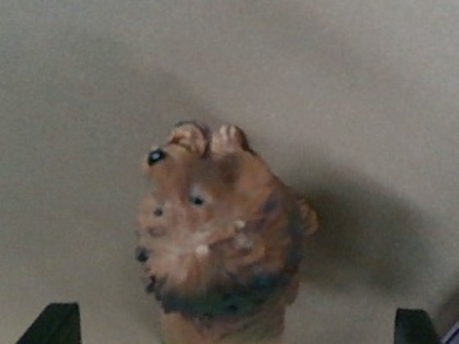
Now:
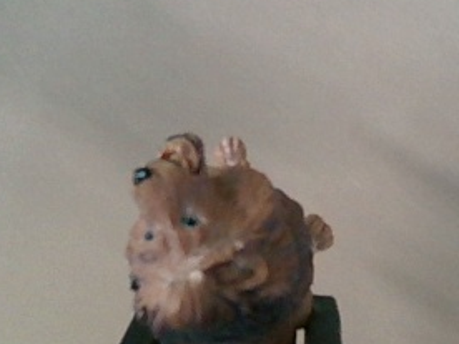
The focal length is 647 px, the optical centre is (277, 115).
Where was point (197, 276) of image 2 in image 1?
moved
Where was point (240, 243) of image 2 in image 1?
moved
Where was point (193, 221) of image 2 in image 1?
moved
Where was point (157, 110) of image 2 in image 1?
out of view
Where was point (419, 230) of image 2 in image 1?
out of view
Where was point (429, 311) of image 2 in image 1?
out of view
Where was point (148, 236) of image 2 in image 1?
moved
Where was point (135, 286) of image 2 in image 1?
on the gripper
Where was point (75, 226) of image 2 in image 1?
out of view
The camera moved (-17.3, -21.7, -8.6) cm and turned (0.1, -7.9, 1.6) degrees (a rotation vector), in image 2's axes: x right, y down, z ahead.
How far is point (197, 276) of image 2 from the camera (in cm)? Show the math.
Same point in image 1: it moved, so can't triangulate
Depth by eye: about 10.0 cm
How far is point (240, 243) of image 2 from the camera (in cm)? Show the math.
Same point in image 1: it moved, so can't triangulate
Depth by eye: about 10.5 cm
